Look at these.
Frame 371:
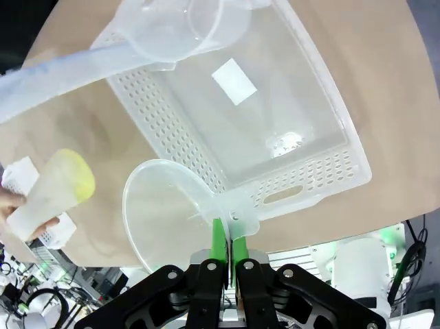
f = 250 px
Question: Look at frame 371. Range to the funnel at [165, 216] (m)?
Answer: approx. 0.195 meters

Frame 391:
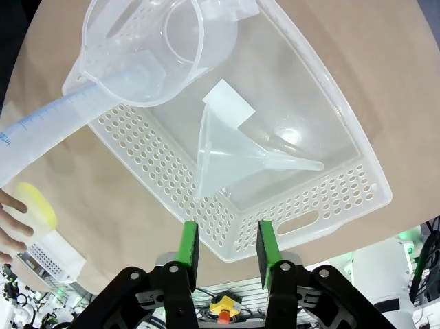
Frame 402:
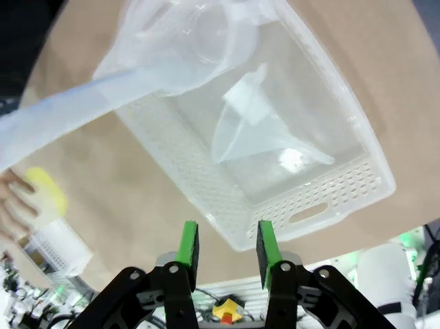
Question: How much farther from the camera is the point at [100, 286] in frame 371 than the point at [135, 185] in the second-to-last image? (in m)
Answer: 1.247 meters

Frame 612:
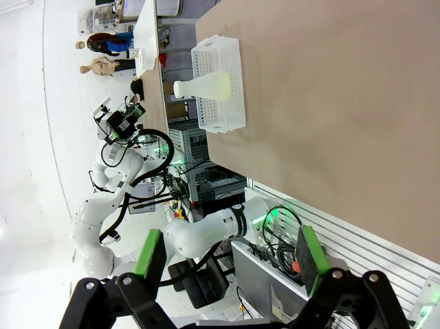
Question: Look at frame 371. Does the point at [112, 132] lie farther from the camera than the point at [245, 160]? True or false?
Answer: true

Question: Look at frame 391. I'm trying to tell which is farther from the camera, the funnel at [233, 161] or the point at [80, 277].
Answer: the point at [80, 277]

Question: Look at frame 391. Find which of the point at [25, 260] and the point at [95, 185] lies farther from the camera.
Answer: the point at [25, 260]

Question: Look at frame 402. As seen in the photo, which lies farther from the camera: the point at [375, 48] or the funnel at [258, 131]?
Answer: the funnel at [258, 131]

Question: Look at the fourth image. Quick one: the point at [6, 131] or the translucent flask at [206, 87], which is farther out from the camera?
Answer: the point at [6, 131]

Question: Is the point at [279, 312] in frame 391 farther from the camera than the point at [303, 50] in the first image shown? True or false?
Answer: false

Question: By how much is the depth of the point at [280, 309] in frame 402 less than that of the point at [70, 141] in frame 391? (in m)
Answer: 0.294 meters

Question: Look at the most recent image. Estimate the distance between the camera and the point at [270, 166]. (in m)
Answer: approx. 0.669 meters

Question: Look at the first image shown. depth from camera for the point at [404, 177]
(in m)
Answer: approx. 0.276 meters

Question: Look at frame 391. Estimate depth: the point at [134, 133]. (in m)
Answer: approx. 0.278 meters

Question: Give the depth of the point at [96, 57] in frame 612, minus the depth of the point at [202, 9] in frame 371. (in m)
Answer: 3.441 meters

